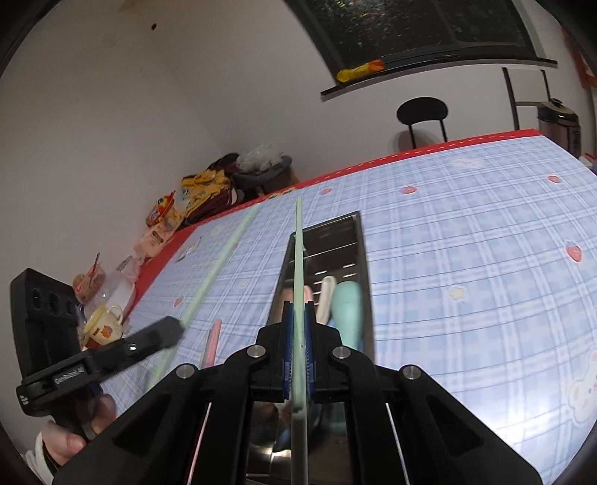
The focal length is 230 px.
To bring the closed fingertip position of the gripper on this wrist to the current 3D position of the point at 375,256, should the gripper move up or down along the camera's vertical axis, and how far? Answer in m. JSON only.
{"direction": "up", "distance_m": 0.026}

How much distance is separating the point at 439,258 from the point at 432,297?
50 millimetres

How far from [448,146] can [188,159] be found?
1.25 m

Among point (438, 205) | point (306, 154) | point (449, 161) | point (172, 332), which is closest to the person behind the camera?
point (172, 332)

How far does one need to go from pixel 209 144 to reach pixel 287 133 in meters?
0.52

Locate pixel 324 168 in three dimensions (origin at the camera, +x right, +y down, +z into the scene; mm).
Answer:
(156, -457, 1267)

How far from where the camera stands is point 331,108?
3.383ft

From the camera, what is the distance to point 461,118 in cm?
81.4

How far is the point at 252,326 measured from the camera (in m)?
0.27

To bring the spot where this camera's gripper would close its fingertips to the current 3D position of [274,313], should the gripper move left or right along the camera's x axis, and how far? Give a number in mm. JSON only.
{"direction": "left", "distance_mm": 23}

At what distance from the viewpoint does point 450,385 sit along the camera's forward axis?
0.12 m

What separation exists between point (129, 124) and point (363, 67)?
119.8 cm

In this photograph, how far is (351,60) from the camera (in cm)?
89.0

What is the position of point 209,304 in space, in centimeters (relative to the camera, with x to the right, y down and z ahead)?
(-14.3, 9.2, 34.7)

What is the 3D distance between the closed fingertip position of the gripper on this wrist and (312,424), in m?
0.10

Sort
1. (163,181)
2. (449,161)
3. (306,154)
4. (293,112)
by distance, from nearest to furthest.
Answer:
(449,161) → (163,181) → (293,112) → (306,154)

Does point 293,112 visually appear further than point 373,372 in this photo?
Yes

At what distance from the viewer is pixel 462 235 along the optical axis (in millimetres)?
210

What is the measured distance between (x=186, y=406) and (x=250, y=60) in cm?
141.1

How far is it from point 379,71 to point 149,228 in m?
1.31

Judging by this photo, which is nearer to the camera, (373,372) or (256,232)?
(373,372)

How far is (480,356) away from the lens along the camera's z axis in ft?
0.38

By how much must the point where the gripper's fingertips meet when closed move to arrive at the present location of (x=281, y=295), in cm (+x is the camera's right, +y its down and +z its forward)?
(-1.7, 1.1, 9.6)

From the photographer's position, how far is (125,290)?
51.1 centimetres

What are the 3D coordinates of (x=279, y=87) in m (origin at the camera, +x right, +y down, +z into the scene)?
(-0.096, -0.867, 1.019)

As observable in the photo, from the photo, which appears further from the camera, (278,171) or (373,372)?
(278,171)

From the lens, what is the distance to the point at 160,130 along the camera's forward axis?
977 millimetres
